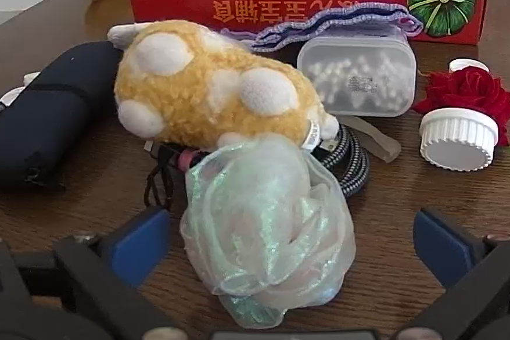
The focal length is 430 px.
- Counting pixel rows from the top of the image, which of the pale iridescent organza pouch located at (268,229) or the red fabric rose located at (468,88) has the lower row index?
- The red fabric rose
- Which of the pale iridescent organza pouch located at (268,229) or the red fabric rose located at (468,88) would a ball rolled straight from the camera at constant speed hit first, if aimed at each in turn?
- The pale iridescent organza pouch
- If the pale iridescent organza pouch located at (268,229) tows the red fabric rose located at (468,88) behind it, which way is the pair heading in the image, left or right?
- Left
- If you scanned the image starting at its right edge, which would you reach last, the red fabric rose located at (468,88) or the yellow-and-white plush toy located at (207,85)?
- The yellow-and-white plush toy
